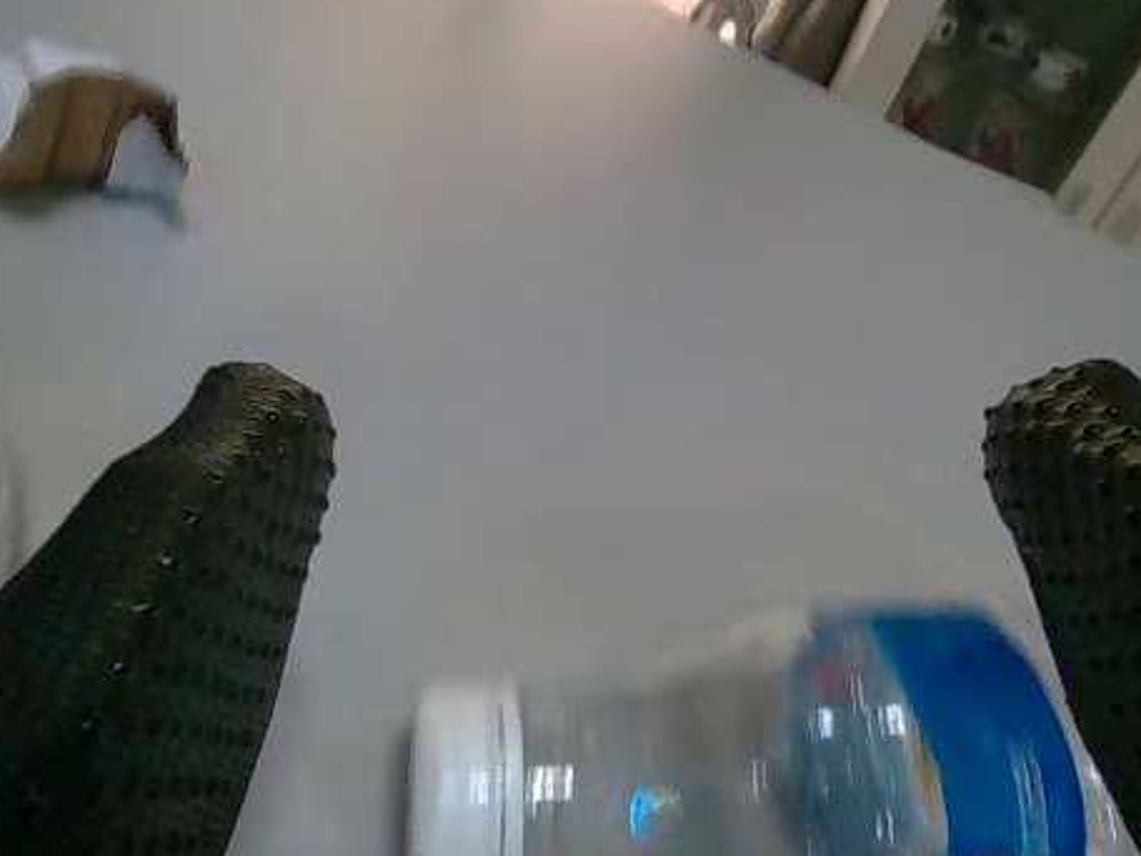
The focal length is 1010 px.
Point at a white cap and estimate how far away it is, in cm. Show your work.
Pixel: (466, 769)
Endpoints: (411, 797), (521, 797)
Size in pixels = 521 − 411 = 110 px
Actual size ≈ 1.6 cm
Distance = focal length × actual size ÷ size in pixels = 1010 × 1.6 ÷ 110 = 14.7 cm
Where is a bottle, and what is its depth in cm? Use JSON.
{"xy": [862, 774], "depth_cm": 14.4}
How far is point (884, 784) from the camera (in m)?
0.14
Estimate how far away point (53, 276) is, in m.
0.23
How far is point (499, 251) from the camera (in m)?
0.30
